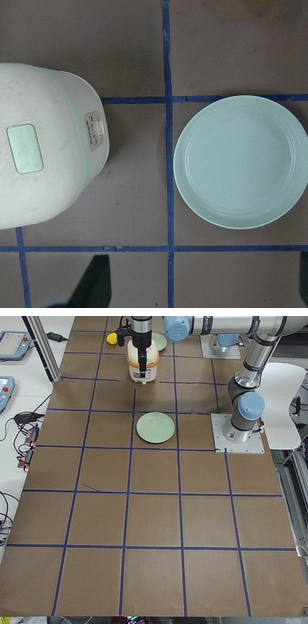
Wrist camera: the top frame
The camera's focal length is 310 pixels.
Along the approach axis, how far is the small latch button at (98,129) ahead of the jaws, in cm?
23.3 centimetres along the approach axis.
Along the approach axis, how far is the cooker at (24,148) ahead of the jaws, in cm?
13.1 centimetres along the approach axis.
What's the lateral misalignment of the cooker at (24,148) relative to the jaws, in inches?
6.1 inches to the left.
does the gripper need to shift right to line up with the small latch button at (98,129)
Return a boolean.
False
